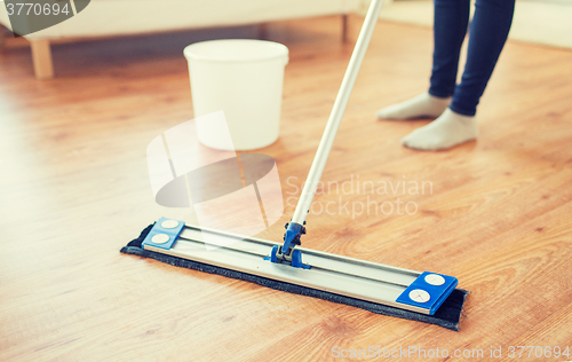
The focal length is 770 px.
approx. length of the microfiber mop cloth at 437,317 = 1.9ft.
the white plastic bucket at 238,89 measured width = 0.9ft.
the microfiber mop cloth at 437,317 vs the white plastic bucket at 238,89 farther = The white plastic bucket.
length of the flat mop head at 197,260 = 2.0ft.
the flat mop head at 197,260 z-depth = 4.6ft.
